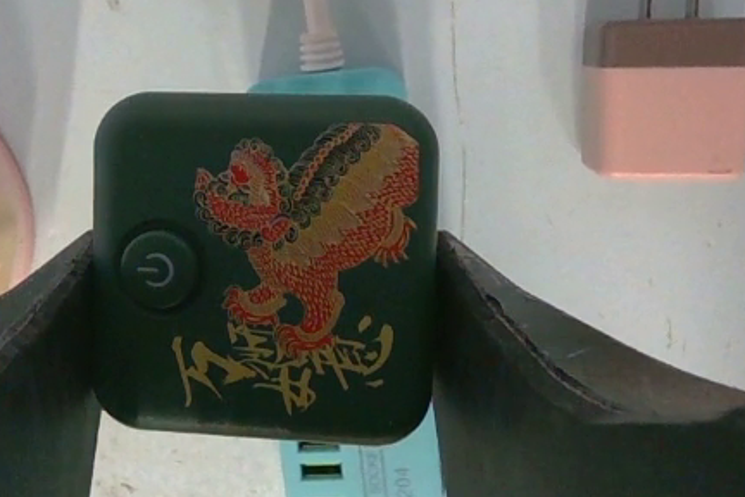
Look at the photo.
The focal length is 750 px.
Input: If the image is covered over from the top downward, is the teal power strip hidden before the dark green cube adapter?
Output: no
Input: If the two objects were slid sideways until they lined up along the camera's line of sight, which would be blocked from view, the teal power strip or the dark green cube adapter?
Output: the teal power strip
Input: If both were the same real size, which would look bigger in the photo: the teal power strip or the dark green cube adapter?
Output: the dark green cube adapter
